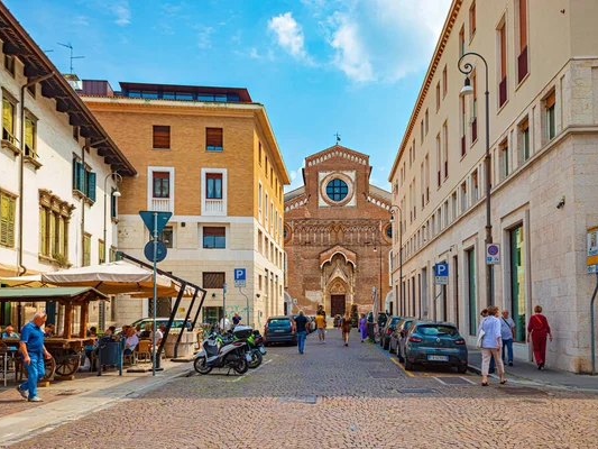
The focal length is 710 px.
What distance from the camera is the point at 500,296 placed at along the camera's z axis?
2374 centimetres

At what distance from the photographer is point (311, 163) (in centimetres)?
7374

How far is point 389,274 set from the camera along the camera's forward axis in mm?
71421

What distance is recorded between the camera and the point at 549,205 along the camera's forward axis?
1832 centimetres

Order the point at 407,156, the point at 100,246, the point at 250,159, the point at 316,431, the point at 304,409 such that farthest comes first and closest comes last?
the point at 407,156 → the point at 250,159 → the point at 100,246 → the point at 304,409 → the point at 316,431

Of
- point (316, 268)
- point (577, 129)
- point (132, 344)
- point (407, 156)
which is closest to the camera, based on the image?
point (577, 129)

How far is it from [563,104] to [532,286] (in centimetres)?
542

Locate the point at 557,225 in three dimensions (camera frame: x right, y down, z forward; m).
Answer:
(6.46, 0.01, 17.74)

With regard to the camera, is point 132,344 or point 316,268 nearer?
point 132,344

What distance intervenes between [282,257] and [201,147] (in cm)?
2106

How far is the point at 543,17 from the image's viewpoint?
18.9 m

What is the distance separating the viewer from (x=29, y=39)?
20.5 m

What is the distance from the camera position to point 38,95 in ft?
78.0

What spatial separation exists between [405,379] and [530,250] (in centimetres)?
682

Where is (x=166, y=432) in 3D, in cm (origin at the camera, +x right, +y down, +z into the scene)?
(-166, 262, 899)

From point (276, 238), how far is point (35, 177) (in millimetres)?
31886

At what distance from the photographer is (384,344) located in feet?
98.7

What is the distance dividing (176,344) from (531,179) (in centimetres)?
1189

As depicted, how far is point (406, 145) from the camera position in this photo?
56.7 meters

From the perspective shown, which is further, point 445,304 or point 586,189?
point 445,304

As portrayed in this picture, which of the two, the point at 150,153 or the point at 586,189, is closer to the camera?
the point at 586,189

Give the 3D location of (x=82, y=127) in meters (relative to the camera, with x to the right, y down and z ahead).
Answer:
(-8.79, -3.94, 29.09)

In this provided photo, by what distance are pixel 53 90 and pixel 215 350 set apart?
39.2 ft
